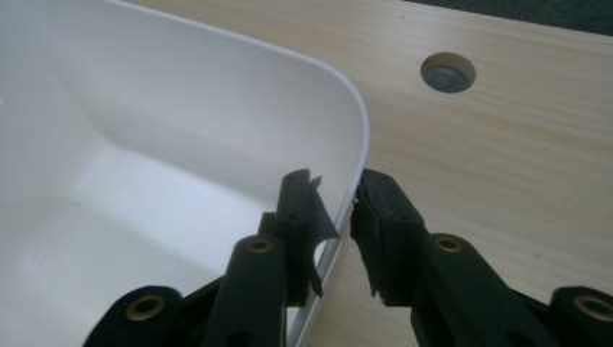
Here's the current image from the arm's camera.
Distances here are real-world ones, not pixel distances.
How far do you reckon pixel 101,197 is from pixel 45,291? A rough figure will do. 8 centimetres
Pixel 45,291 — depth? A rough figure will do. 25 centimetres
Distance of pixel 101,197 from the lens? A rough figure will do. 28 centimetres
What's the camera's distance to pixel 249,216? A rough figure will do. 25 centimetres
